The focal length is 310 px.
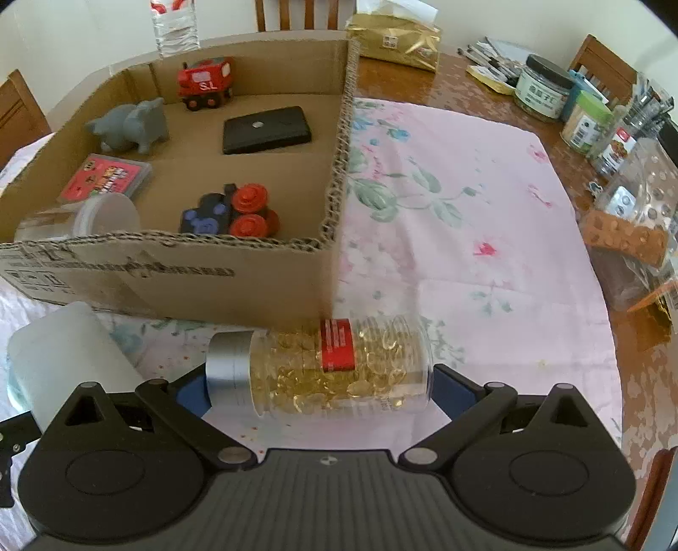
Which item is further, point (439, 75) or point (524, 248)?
point (439, 75)

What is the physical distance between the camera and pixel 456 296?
0.583ft

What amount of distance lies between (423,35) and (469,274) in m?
0.335

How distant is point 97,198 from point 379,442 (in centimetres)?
19.6

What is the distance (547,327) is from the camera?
0.551ft

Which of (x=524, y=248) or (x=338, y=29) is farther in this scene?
(x=338, y=29)

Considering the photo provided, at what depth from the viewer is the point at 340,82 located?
0.834ft

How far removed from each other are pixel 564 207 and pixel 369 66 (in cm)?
29.1

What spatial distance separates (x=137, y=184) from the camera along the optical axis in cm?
18.9

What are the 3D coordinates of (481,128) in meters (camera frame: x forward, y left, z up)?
(0.267, -0.158, 0.168)

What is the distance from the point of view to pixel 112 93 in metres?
0.217

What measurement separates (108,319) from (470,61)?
1.933 feet

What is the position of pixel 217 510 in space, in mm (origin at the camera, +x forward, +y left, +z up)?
(40, 18, -35)

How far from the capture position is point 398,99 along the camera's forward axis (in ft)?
0.945

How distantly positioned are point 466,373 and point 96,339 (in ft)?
0.642

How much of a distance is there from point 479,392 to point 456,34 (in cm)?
130.8

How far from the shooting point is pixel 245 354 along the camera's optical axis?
0.365 feet

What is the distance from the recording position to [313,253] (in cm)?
9.8

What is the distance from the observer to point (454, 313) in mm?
173

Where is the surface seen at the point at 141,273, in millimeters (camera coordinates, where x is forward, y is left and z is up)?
(116, 78, 8)

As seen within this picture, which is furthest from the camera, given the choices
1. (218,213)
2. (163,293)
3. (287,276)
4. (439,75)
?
(439,75)

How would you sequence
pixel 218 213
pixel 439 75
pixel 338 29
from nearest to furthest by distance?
pixel 218 213
pixel 439 75
pixel 338 29

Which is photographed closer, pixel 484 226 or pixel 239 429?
pixel 239 429
